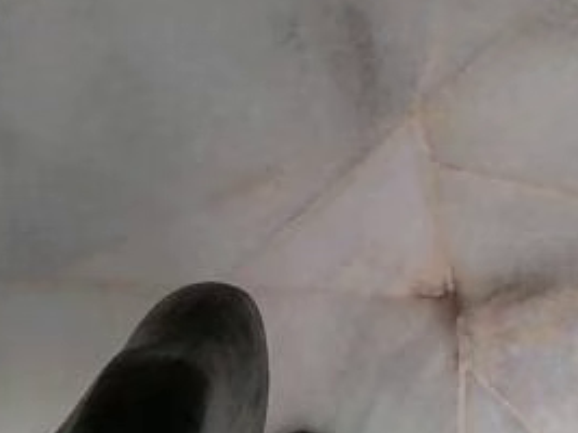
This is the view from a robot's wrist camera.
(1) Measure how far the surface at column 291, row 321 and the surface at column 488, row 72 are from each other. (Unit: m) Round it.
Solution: 0.24
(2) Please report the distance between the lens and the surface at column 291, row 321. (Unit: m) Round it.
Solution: 0.64
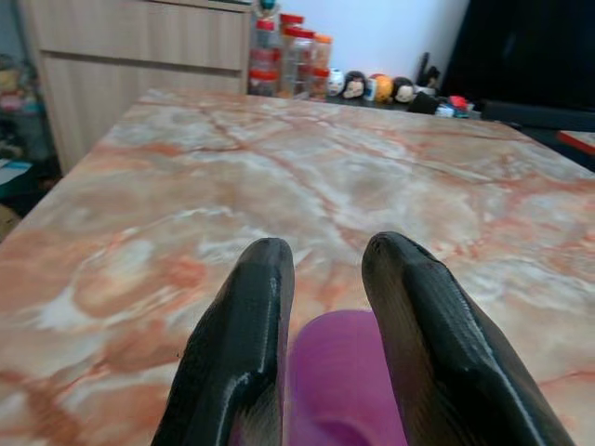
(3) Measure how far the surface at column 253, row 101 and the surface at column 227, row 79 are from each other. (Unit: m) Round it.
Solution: 0.35
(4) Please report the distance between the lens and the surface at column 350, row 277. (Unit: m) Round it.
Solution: 0.36
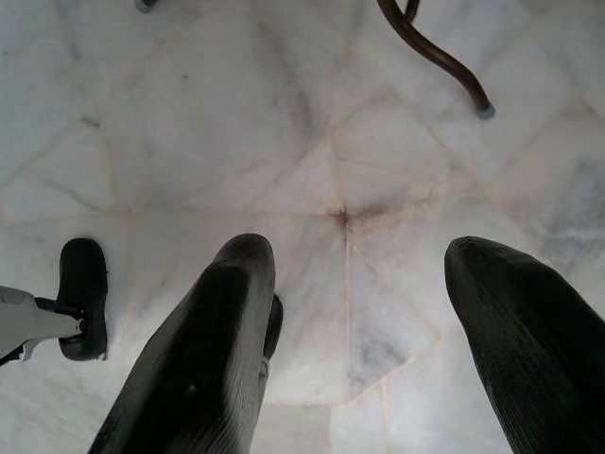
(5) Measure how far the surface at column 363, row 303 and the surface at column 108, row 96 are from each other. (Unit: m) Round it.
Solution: 0.57
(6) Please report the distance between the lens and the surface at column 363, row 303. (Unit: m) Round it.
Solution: 0.65
